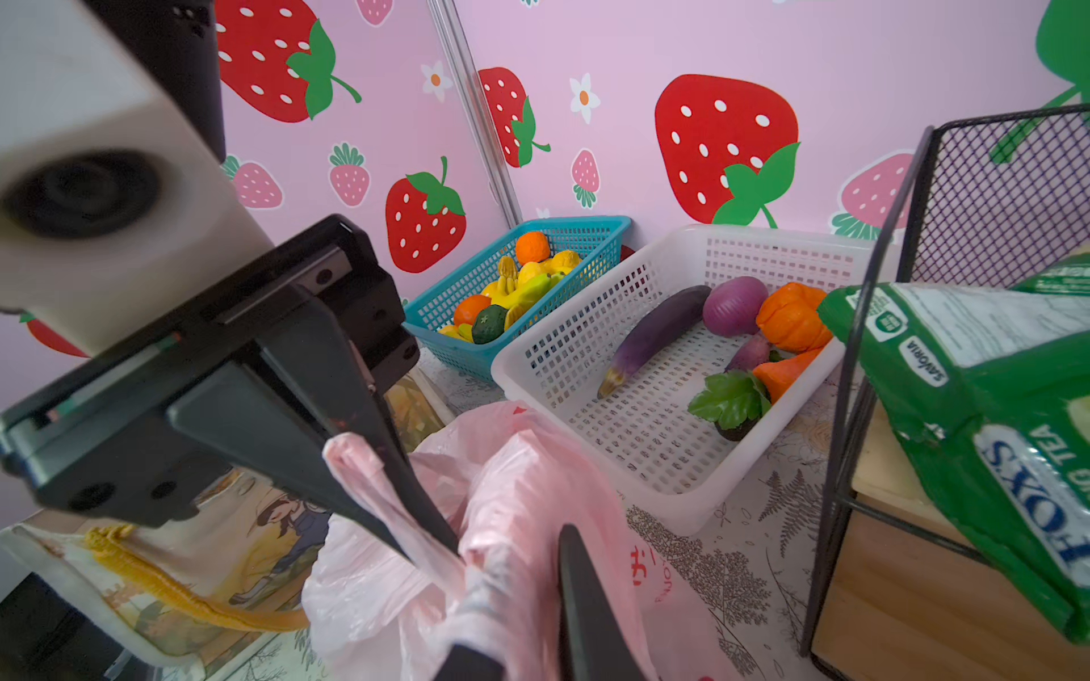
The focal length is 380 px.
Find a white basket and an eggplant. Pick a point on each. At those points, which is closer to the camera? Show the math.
White basket: pixel (664, 459), depth ≈ 37.2 cm
Eggplant: pixel (664, 324), depth ≈ 48.0 cm
Comparison: 37.2 < 48.0
Answer: white basket
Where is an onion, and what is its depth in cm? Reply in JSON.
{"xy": [732, 306], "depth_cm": 43.5}
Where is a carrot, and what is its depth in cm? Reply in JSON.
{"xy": [778, 374], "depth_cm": 32.8}
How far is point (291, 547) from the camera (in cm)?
34.5
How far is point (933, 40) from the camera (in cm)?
29.1
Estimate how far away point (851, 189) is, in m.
0.38
